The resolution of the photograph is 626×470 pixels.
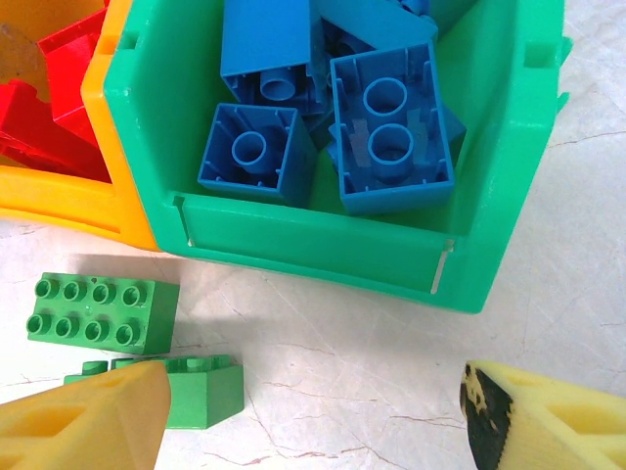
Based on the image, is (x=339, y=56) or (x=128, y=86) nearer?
(x=128, y=86)

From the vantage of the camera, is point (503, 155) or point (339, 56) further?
point (339, 56)

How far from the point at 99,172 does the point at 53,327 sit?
74 millimetres

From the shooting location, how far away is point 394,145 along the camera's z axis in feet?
0.391

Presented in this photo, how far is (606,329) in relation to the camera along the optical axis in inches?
5.38

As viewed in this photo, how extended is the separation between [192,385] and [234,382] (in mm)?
23

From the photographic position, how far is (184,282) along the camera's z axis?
0.183 metres

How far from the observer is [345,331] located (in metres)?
0.160

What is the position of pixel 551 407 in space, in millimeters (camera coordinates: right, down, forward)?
(43, 30, 67)

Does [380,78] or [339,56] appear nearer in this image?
[380,78]

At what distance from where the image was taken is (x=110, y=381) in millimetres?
80

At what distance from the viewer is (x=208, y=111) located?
14.8cm

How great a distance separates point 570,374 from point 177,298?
164 mm

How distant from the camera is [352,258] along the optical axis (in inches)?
4.96

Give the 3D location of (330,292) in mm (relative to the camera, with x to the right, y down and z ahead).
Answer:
(9, 24, 165)

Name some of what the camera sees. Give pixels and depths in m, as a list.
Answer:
- green bin (313, 240): 0.128 m
- orange bin (59, 196): 0.160 m

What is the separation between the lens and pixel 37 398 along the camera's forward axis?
0.235ft

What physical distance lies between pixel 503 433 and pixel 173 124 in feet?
0.417
